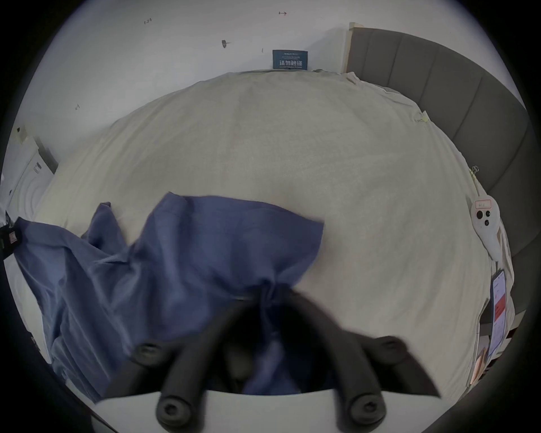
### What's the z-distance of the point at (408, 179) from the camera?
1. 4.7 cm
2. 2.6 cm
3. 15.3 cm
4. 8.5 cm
3

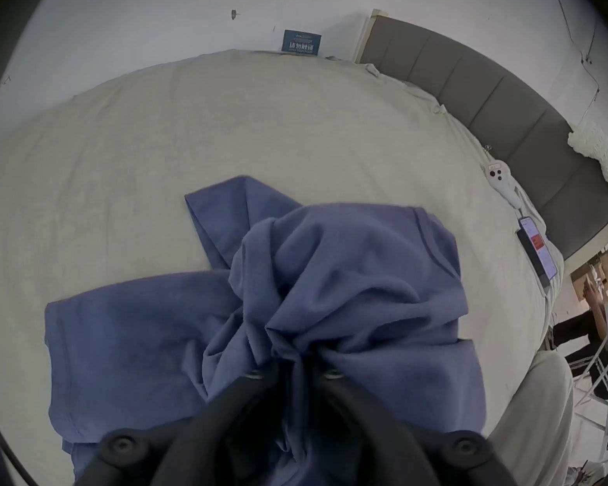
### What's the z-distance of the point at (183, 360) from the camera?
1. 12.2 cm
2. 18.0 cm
1

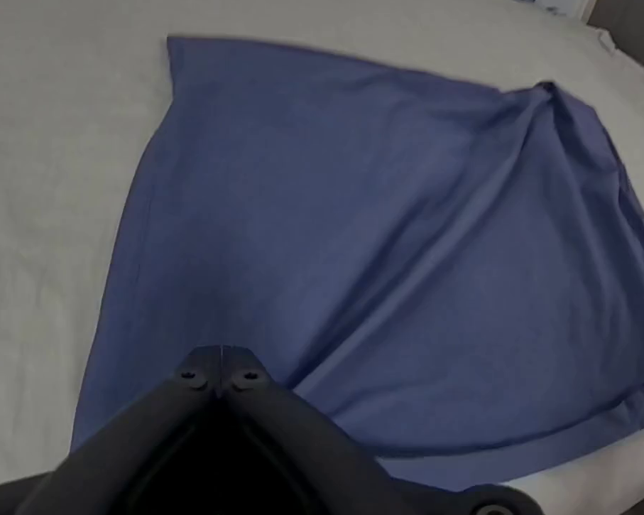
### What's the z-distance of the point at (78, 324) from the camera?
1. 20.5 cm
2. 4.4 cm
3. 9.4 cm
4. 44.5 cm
1

